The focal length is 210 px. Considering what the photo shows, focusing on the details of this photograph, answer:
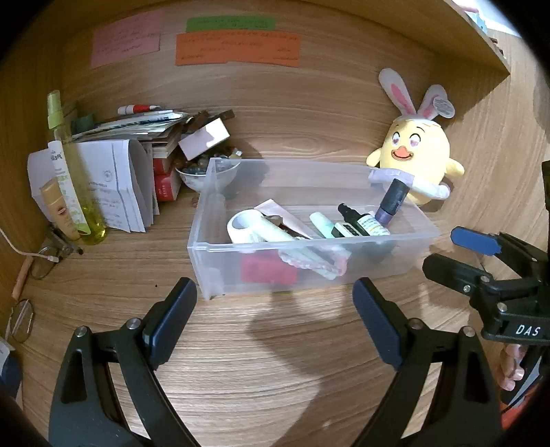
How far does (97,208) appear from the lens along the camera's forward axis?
223 millimetres

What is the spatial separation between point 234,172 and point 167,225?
0.398 feet

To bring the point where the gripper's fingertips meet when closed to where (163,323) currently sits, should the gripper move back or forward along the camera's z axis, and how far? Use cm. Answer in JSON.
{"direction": "back", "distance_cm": 6.0}

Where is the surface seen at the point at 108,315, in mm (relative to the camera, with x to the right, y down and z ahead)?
(-175, 98, 155)

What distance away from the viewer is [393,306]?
79 mm

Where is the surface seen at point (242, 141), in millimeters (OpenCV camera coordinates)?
(-60, -149, 366)

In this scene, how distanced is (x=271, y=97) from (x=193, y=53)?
0.162m

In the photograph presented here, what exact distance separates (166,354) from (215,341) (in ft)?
0.355

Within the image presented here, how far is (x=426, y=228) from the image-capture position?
209mm

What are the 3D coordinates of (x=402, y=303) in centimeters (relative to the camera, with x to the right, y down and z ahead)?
(14.9, 9.5, 20.1)

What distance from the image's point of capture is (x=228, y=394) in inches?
4.87

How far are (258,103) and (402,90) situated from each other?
287 millimetres

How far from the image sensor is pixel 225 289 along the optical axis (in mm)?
191

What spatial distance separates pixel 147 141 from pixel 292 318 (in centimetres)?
27.1

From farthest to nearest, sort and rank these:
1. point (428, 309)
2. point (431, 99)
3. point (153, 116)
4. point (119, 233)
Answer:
point (431, 99) > point (119, 233) > point (153, 116) > point (428, 309)

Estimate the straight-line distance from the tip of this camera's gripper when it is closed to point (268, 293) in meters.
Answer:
0.086

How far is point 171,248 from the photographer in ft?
0.788

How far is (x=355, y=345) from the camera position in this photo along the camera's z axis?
0.165m

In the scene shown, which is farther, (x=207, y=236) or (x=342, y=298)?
(x=342, y=298)

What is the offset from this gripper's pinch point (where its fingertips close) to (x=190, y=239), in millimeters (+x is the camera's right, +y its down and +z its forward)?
(-63, -22, 19)

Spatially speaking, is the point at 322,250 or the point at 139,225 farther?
the point at 139,225

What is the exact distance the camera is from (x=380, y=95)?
339 millimetres

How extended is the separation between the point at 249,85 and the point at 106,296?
0.373 metres

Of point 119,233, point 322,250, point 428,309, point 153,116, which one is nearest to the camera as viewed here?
point 322,250

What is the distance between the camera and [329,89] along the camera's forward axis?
327 mm

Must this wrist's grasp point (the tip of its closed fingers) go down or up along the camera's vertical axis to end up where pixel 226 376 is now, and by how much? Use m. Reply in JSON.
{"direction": "down", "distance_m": 0.092}

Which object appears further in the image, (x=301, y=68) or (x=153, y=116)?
(x=301, y=68)
